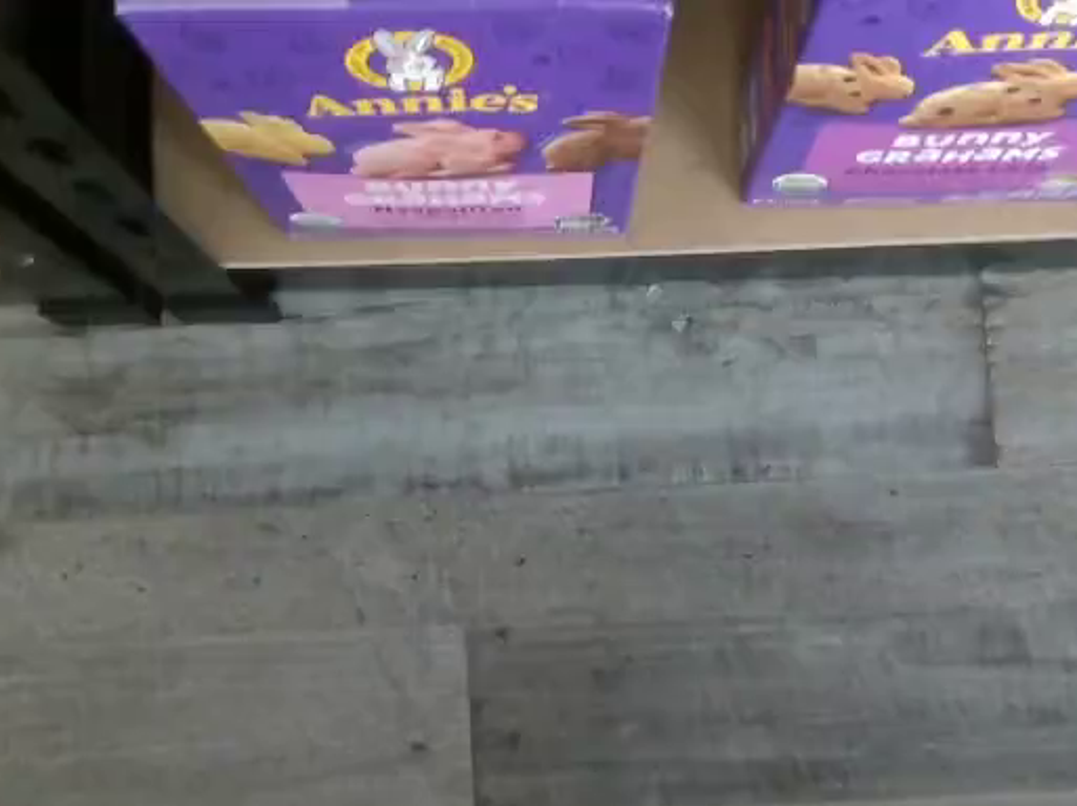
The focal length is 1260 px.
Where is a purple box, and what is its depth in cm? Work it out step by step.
Location: (366, 114)
Edges: (198, 116), (649, 116)
Size in the image = 649 - 198 = 451 px
Physical size ~ 13.4 cm
Distance from the camera = focal length * physical size / size in the image = 1260 * 13.4 / 451 = 37.4 cm
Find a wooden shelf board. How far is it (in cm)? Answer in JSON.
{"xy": [689, 213], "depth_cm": 51.0}
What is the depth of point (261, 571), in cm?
57.1
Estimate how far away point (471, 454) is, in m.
0.57
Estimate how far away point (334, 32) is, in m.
0.32
